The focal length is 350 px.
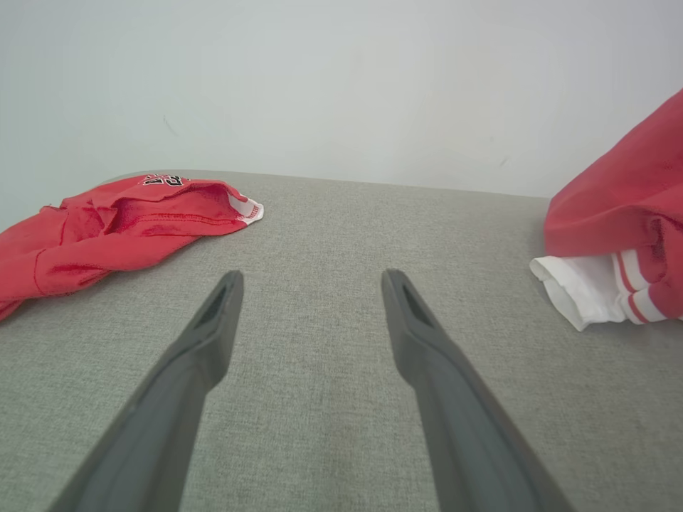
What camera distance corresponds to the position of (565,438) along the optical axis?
186 mm

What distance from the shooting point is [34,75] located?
0.541m

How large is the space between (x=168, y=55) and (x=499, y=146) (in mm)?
576

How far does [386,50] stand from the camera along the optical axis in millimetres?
545

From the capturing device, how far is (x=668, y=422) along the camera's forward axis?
198mm

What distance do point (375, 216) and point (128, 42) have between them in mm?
518

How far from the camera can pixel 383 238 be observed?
1.068 ft

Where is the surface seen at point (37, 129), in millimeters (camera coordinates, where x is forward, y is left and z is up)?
(586, 575, 244)

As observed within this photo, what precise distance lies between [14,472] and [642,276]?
1.230 ft

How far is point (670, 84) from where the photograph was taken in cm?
56.4

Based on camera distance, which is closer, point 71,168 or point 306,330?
point 306,330

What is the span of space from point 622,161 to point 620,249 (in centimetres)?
7.3

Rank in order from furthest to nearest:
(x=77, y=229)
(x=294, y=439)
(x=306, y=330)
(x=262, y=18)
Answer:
1. (x=262, y=18)
2. (x=77, y=229)
3. (x=306, y=330)
4. (x=294, y=439)

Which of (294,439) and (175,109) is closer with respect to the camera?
(294,439)

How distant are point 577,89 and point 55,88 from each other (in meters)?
0.881

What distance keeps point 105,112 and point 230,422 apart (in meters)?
0.646

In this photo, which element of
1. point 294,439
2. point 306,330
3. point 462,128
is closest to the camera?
point 294,439

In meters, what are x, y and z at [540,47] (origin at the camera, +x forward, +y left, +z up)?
(0.543, -0.300, 0.316)

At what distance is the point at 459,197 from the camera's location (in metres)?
0.439

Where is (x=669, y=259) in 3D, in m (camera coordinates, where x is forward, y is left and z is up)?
(0.215, -0.197, -0.002)

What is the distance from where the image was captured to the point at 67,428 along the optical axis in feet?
0.520

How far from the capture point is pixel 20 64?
20.94 inches
